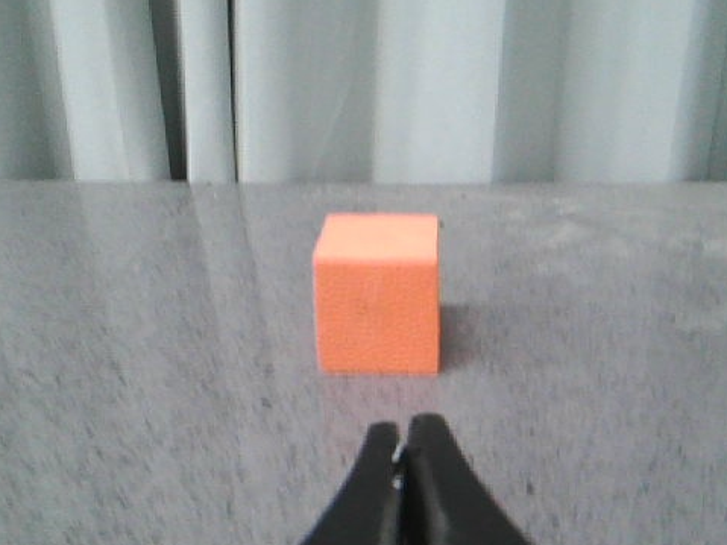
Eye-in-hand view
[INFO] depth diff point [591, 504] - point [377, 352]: -9.0 cm
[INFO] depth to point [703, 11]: 60.3 cm
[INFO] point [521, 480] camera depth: 28.9 cm
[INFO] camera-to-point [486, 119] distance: 65.7 cm
